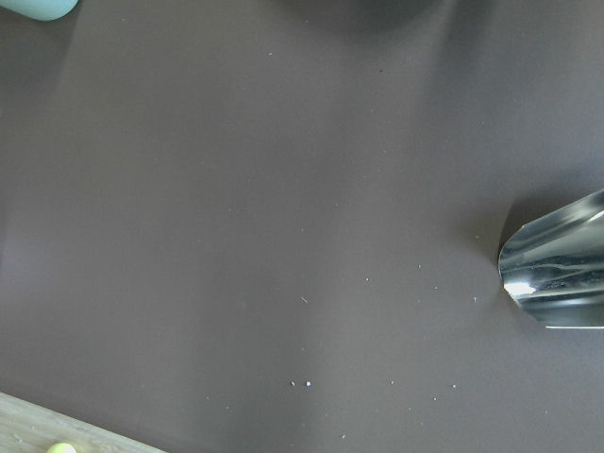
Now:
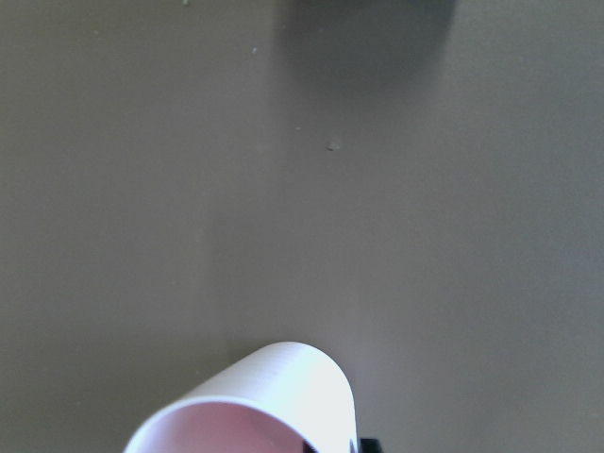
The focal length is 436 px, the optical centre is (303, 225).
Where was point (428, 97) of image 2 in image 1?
[52, 92]
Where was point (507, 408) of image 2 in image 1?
[80, 280]
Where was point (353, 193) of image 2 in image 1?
[6, 144]
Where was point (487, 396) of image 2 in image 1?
[70, 272]
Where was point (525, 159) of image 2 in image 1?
[99, 135]
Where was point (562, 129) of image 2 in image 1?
[120, 120]
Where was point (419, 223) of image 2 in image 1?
[41, 166]
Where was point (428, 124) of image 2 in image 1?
[51, 108]
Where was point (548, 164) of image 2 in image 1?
[111, 139]
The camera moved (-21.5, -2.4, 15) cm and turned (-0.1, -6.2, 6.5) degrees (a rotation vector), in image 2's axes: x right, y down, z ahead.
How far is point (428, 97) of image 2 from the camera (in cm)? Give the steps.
Same point in image 1: (52, 92)
Lens distortion: small
Corrected for the turn = (52, 92) rotated by (0.1, 6.2, -6.5) degrees = (99, 124)
Shift in x = 99 - 428 = -329 px
Pixels from centre = 99 - 303 = -204 px
Depth = (focal length · move right - pixels from centre · move ahead) / shift = (436 · (-21.5) - (-204) · 15) / (-329) = (-9374 - (-3060)) / (-329) = -6314 / (-329) = 19.2 cm
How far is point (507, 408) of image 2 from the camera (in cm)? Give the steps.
Same point in image 1: (80, 280)
Lens distortion: small
Corrected for the turn = (80, 280) rotated by (0.1, 6.2, -6.5) degrees = (144, 298)
Shift in x = 144 - 507 = -363 px
Pixels from centre = 144 - 303 = -159 px
Depth = (focal length · move right - pixels from centre · move ahead) / shift = (436 · (-21.5) - (-159) · 15) / (-363) = (-9374 - (-2385)) / (-363) = -6989 / (-363) = 19.3 cm
